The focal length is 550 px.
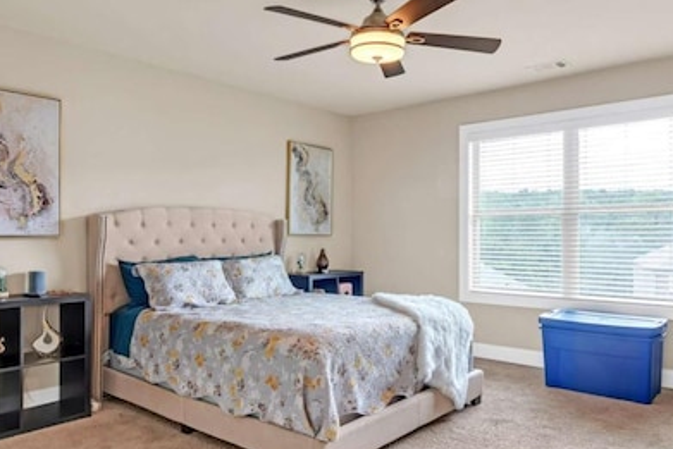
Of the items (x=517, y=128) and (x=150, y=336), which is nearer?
(x=150, y=336)

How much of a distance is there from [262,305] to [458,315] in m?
1.40

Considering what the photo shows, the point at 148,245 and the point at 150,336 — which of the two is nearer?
the point at 150,336

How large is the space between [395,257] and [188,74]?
9.50 ft

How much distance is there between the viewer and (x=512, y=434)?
134 inches

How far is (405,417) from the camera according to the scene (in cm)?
319

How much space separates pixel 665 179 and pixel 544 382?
75.4 inches

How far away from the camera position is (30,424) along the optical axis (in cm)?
338

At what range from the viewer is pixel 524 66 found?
4566 millimetres

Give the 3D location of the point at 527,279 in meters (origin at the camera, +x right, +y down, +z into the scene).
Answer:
(1.81, 0.52, 5.20)

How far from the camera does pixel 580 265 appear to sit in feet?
16.1

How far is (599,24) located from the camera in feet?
12.1

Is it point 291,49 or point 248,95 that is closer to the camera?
point 291,49

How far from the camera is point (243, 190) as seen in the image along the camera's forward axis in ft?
17.2

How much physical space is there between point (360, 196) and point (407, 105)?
46.4 inches

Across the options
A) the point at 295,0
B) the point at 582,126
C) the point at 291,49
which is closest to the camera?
the point at 295,0

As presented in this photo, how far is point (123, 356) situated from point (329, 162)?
3193mm

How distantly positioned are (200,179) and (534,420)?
10.8 feet

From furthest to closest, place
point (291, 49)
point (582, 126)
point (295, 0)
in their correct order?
point (582, 126) > point (291, 49) > point (295, 0)

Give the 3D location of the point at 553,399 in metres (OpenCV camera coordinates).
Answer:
(1.63, 1.32, 4.12)

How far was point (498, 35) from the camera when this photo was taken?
384 cm

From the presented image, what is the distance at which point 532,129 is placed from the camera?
5.16m

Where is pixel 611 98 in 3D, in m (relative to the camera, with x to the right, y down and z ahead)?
(2.34, -1.07, 4.69)
